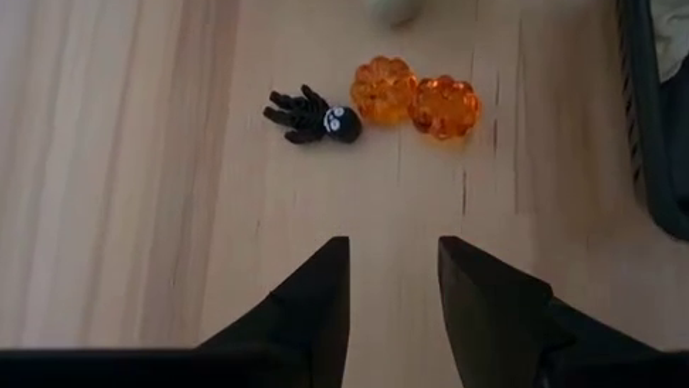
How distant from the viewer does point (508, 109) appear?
0.497ft

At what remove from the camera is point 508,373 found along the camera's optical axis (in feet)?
0.230

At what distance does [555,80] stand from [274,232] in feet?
0.361

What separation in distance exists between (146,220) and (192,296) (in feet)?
0.120

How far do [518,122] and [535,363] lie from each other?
10.5cm

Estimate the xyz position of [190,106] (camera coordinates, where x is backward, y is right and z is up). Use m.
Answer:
(-0.187, -0.062, 0.035)

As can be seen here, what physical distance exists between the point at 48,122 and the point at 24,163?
21 millimetres

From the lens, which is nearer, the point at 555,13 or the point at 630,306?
the point at 630,306

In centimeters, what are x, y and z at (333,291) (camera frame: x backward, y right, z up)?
(-7.6, -0.2, -1.6)

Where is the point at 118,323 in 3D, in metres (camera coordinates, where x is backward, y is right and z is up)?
(-0.177, -0.085, -0.049)

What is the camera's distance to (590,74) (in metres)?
0.146

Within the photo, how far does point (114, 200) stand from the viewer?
188 millimetres

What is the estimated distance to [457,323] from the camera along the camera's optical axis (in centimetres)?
9.2

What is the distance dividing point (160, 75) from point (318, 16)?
0.071 meters

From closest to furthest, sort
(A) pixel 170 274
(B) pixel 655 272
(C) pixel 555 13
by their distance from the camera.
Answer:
1. (B) pixel 655 272
2. (C) pixel 555 13
3. (A) pixel 170 274

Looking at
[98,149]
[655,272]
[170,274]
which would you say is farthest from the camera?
[98,149]

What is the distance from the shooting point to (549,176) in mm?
144

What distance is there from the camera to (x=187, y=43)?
193 mm

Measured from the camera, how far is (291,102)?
0.164 meters

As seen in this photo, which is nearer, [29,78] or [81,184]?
[81,184]

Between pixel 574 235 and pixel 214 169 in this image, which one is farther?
pixel 214 169

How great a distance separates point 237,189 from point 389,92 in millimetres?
67

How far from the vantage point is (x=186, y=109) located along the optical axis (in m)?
0.187
